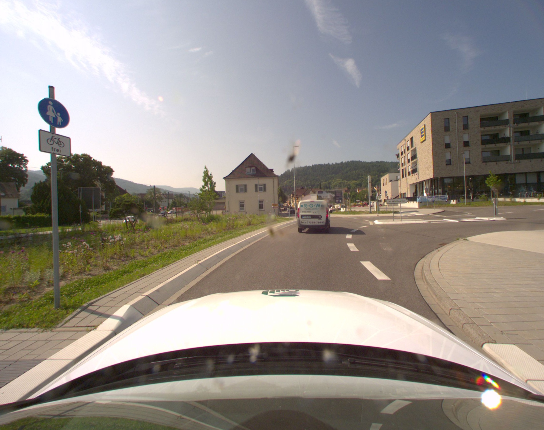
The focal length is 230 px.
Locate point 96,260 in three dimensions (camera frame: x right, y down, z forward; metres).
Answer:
(-5.45, 1.40, 7.36)

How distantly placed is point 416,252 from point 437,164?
145ft

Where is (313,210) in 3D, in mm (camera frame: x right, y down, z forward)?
(2223, -253, 12294)

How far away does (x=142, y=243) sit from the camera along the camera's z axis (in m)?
10.9

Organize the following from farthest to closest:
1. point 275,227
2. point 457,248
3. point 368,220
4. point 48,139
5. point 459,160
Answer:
1. point 459,160
2. point 368,220
3. point 275,227
4. point 457,248
5. point 48,139

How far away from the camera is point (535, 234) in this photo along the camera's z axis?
8.89 m

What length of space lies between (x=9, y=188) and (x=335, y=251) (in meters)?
87.5

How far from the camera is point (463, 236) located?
10165 millimetres

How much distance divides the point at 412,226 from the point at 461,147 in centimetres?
3722

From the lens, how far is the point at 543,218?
51.5ft

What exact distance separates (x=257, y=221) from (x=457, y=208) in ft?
96.6

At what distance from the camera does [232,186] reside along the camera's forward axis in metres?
50.6

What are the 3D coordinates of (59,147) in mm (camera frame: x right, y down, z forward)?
(-3221, -1020, 3517)

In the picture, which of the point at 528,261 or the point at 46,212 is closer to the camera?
the point at 528,261

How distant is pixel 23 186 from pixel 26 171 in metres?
5.03

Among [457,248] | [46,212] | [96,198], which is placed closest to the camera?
[457,248]

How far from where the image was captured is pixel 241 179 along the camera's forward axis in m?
50.3

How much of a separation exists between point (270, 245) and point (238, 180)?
43.0m

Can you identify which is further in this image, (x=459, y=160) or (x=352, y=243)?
(x=459, y=160)

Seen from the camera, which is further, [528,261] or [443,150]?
[443,150]

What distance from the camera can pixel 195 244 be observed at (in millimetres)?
9900

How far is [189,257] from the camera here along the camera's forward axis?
629 cm

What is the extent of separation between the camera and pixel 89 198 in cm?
4380
